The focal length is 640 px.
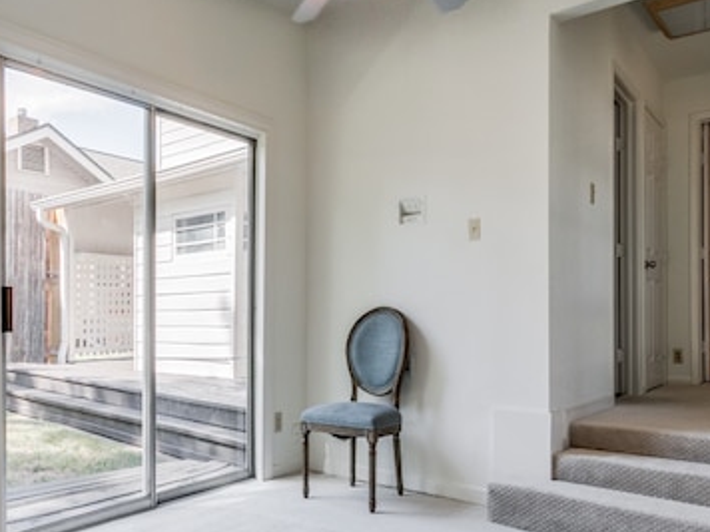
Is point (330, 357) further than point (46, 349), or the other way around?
point (330, 357)

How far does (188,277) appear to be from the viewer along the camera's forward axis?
390 centimetres

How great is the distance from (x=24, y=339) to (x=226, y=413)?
1359 millimetres

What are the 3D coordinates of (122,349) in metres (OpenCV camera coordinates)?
(-1.23, 0.44, 3.23)

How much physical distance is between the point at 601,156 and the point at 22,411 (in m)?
3.42

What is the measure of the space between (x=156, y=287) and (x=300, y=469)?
4.92ft

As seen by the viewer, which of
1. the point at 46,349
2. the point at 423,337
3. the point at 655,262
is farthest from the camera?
the point at 655,262

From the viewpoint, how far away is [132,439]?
11.6 ft

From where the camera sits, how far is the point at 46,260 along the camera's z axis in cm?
298

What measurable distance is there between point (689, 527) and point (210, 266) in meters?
2.78

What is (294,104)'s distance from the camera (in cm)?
400

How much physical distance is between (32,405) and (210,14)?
228 centimetres

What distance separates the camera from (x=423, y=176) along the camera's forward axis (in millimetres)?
3614

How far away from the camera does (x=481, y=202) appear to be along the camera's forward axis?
342cm

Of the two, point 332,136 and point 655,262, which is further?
point 655,262

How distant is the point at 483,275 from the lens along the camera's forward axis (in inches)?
134

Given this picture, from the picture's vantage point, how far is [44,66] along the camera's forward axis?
107 inches

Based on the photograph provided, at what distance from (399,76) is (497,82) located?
57cm

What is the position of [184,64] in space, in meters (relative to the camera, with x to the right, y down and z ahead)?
(-0.88, -1.02, 3.30)

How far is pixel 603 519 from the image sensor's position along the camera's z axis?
8.99 feet

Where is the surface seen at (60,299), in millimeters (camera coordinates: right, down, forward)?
(-1471, 167, 3036)

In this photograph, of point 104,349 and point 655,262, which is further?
point 655,262

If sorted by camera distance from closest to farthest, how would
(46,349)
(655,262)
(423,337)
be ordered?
(46,349) → (423,337) → (655,262)
